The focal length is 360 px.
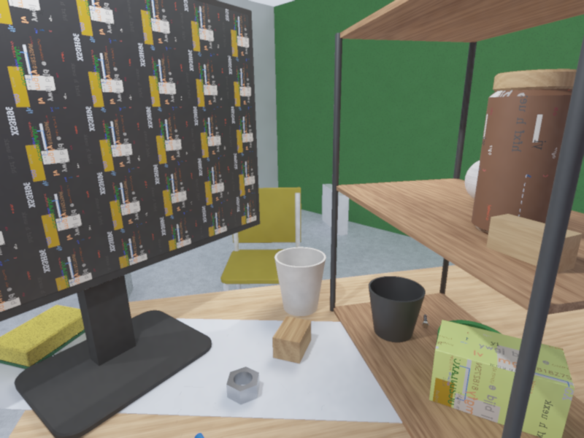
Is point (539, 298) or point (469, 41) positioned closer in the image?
point (539, 298)

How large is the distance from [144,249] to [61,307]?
0.227 m

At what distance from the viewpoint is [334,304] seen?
641 mm

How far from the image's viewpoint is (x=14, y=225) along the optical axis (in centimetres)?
38.3

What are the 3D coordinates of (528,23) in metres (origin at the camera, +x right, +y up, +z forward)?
(0.290, 0.240, 0.440)

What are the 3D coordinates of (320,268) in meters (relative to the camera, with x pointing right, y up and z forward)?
(0.048, -0.083, 0.608)

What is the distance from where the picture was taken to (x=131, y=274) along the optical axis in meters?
2.695

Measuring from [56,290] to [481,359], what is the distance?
49.7 cm

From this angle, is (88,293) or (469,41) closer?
(88,293)

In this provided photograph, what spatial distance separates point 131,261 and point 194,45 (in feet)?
1.059

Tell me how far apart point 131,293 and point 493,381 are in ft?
8.845

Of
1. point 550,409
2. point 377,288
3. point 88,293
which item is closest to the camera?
point 550,409

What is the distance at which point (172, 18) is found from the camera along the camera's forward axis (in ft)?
1.601

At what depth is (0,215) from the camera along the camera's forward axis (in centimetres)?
37.2

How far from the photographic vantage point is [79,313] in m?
0.587

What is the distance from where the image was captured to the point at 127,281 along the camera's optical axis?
2576 mm

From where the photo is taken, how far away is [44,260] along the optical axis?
412 mm
